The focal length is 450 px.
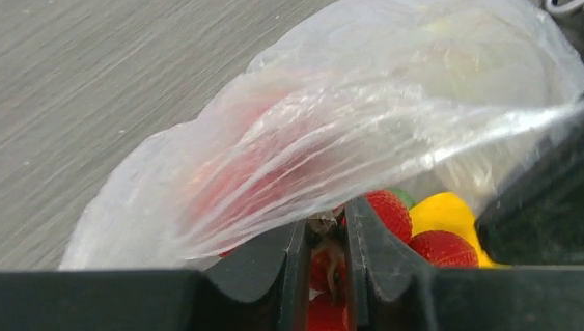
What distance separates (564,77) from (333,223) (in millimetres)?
119

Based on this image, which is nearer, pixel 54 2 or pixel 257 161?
pixel 257 161

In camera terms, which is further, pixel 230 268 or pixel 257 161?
pixel 257 161

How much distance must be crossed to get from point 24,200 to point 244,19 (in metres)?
0.21

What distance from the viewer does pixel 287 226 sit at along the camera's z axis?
0.11m

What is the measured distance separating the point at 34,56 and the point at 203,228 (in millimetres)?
339

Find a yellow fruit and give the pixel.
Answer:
(449,209)

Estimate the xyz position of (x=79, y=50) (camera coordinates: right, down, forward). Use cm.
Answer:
(-17.3, -9.5, 38.0)

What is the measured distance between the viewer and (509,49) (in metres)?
0.17

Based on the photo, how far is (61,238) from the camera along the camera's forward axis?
1.038ft

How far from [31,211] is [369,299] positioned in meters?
0.33

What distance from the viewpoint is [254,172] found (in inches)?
4.82

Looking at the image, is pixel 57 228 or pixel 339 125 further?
pixel 57 228

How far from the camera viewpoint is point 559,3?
0.36 meters

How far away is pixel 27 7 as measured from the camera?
405mm

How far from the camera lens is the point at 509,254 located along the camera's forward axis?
9.4 cm

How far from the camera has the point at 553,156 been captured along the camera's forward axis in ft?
0.28

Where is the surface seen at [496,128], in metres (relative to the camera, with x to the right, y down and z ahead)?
(0.047, -0.009, 0.098)
